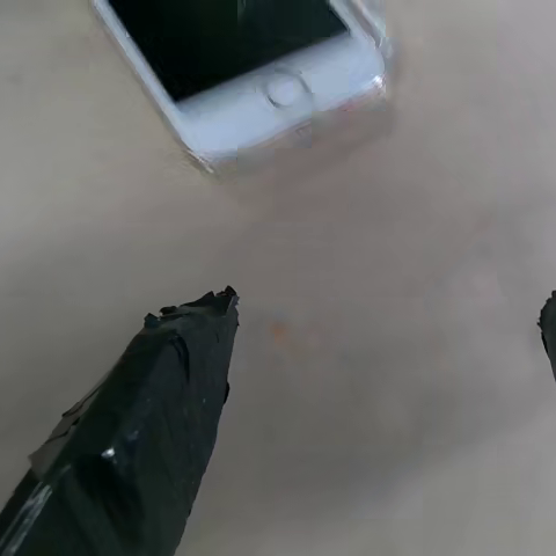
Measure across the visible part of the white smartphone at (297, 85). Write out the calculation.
Real size ≈ 6.7 cm
Endpoints: (144, 85), (385, 85)
Apparent size = 385 - 144 = 241 px
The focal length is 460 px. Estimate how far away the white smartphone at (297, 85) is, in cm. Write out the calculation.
Distance from the camera = focal length × real size / apparent size = 460 × 6.7 / 241 = 12.8 cm
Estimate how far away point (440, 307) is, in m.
0.118
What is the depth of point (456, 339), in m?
0.114
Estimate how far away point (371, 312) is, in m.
0.116
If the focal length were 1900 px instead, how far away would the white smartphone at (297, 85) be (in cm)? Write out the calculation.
Distance from the camera = focal length × real size / apparent size = 1900 × 6.7 / 241 = 52.8 cm
